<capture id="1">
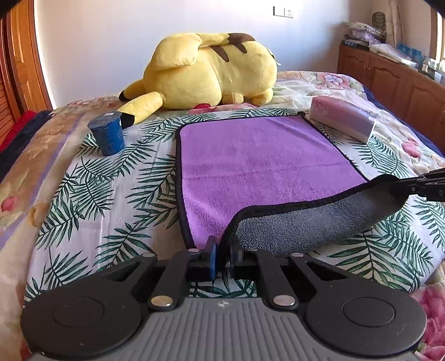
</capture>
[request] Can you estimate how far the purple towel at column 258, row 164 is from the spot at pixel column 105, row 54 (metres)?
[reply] 1.565 m
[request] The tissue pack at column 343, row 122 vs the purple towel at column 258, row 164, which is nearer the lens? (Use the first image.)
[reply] the purple towel
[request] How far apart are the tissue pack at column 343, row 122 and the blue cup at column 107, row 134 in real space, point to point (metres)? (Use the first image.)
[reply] 0.480 m
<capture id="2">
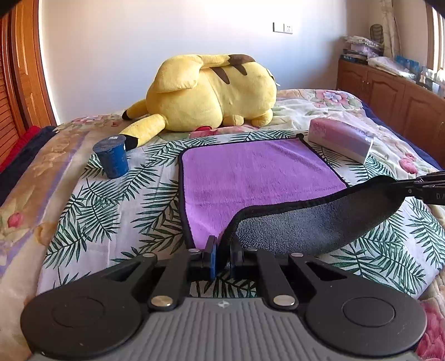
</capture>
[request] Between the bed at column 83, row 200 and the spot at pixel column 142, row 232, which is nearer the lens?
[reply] the spot at pixel column 142, row 232
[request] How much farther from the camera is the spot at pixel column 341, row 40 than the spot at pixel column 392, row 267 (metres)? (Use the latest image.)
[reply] 1.073 m
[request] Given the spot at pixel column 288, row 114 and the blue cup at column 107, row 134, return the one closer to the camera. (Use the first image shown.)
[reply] the blue cup at column 107, row 134
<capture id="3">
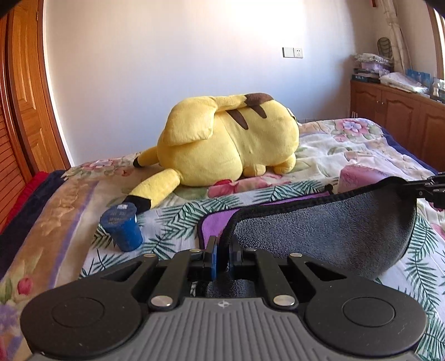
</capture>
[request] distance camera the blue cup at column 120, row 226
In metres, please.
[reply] 0.297 m
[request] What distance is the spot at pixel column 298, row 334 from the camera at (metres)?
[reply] 0.044 m
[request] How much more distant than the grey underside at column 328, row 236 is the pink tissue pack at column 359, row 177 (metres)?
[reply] 0.192 m
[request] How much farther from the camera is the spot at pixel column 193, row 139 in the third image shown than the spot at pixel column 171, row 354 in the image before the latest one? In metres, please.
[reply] 0.411 m
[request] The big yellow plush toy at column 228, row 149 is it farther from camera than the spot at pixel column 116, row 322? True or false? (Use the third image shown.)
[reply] true
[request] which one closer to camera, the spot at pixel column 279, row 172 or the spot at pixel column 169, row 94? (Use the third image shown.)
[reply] the spot at pixel column 279, row 172
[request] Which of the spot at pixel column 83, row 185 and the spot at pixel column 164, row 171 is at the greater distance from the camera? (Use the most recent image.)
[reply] the spot at pixel column 83, row 185
